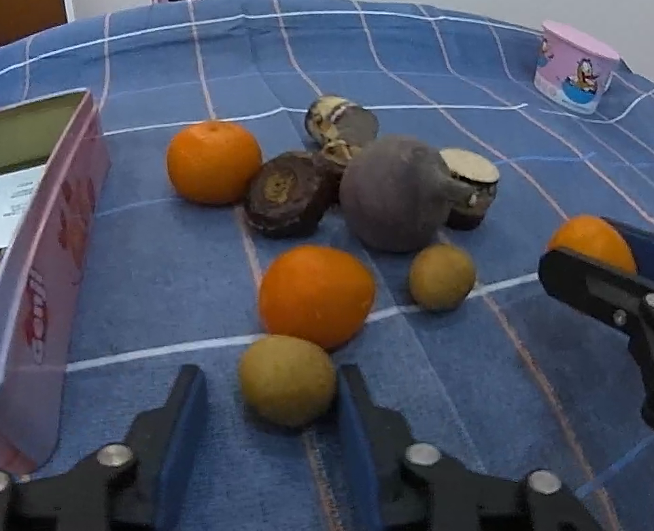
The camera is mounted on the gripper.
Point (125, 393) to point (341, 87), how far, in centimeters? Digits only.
29.5
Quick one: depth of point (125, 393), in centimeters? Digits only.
11.6
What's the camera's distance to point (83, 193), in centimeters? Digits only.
16.4
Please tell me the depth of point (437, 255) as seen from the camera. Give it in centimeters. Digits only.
14.8
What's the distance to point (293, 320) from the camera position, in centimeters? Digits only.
12.0
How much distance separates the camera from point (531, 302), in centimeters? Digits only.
16.2
